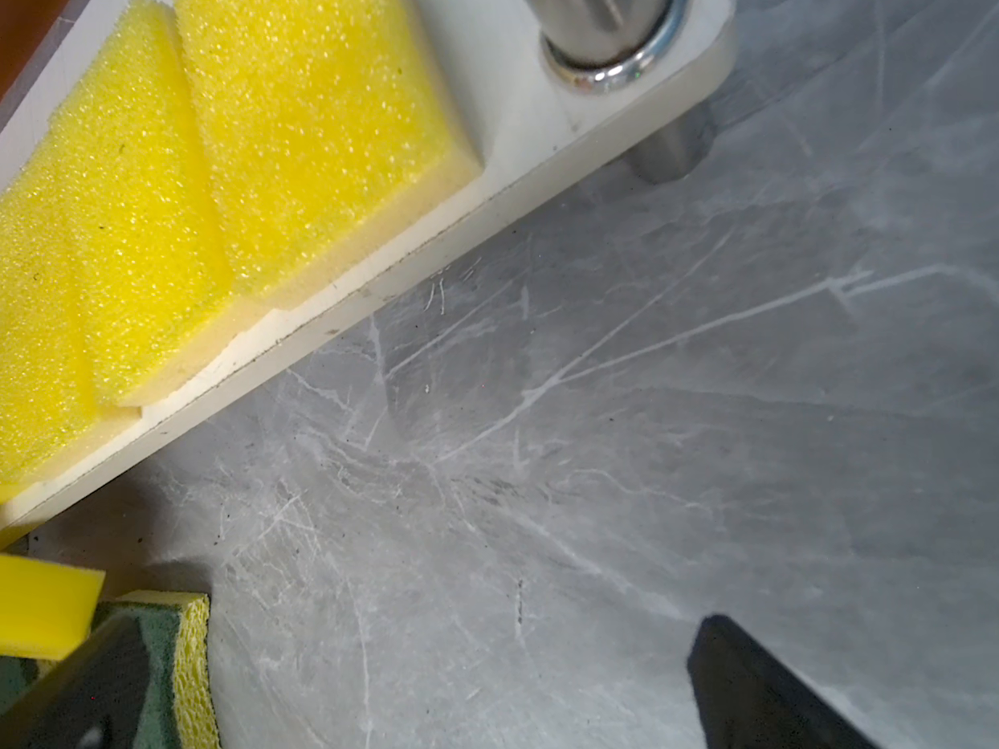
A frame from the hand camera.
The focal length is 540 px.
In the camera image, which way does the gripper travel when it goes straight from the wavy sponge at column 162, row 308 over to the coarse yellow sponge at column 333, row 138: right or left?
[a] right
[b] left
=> a
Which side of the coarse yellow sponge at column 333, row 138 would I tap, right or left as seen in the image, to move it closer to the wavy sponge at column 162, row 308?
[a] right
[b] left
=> a
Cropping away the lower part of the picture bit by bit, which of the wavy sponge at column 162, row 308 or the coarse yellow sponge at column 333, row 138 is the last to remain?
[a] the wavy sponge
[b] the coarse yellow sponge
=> b
